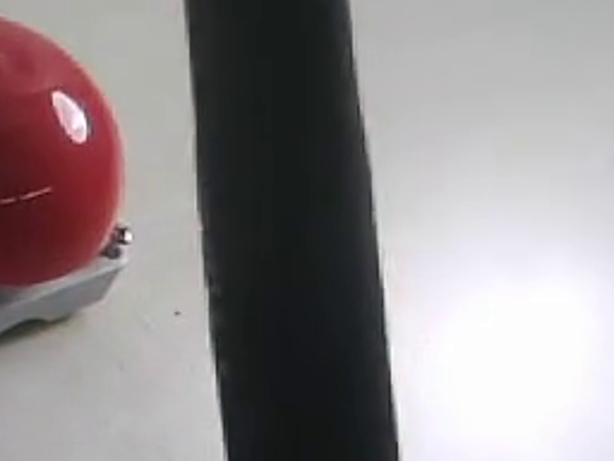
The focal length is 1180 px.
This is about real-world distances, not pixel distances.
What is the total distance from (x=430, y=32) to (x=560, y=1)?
14.5 centimetres

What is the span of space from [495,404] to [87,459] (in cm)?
18.6

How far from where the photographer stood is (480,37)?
0.65m

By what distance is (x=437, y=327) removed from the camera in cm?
47.7

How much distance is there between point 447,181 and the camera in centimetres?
54.5

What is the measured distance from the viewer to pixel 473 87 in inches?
24.02

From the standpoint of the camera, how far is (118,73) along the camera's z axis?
1.515 feet

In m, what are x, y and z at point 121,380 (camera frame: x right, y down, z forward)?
(-0.059, 0.048, 0.370)

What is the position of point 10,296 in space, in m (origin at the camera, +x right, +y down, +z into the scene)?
(-0.084, 0.018, 0.327)

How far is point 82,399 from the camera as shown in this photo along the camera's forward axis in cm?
35.7

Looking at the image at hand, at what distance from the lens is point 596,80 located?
2.273 ft

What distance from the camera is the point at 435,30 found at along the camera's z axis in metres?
0.63

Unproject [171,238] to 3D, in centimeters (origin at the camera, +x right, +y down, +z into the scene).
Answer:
(-4.9, 0.3, 42.2)

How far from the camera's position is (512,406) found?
47.2 centimetres

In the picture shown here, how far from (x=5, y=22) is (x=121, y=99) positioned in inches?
4.79

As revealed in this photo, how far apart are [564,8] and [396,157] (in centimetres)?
24.5
